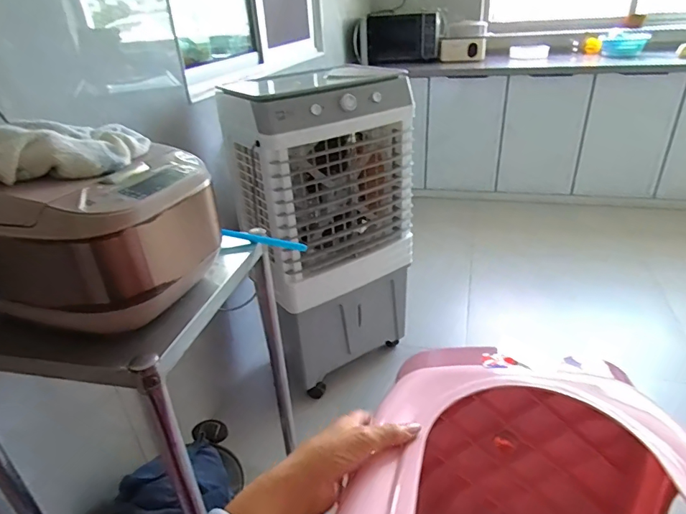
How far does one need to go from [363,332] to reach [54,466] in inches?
38.28

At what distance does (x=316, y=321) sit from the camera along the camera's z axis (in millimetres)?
1485

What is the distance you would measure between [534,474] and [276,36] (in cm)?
217.2

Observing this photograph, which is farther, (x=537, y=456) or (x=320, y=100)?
(x=320, y=100)

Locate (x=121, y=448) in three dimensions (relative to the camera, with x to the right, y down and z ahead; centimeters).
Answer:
(-60.7, 52.3, 124.2)

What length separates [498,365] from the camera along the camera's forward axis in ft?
1.745

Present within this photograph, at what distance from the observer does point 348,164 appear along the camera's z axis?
132.7cm

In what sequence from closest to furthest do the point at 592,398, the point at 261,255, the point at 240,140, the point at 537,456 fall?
the point at 592,398
the point at 537,456
the point at 261,255
the point at 240,140

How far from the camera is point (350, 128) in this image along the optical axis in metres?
1.274

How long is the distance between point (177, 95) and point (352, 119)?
50.7cm

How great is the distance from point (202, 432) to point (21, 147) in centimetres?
84.4

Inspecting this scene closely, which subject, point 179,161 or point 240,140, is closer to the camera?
point 179,161

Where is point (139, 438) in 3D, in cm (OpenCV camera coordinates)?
(-56.5, 50.4, 126.3)

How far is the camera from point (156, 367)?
0.562 metres

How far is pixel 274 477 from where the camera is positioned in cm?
36.2

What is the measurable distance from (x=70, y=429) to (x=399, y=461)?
44.07 inches

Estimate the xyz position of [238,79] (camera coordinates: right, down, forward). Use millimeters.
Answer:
(-393, -671, 1714)

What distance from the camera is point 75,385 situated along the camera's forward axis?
1.148 meters

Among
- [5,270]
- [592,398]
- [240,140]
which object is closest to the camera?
[592,398]

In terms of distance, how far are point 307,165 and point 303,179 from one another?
39mm

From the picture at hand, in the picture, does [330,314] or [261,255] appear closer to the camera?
[261,255]

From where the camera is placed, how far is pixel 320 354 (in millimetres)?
1555

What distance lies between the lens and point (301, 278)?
4.502 ft
